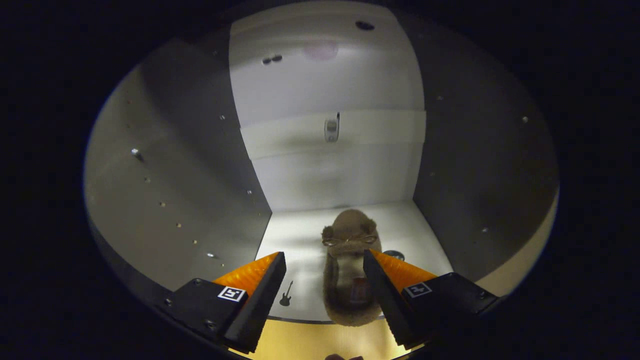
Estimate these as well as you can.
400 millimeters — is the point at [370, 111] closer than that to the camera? Yes
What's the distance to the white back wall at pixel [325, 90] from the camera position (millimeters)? Approximately 214 millimeters
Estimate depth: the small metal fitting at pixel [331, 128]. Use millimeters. Approximately 254 millimeters
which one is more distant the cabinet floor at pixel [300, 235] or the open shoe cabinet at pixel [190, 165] The cabinet floor
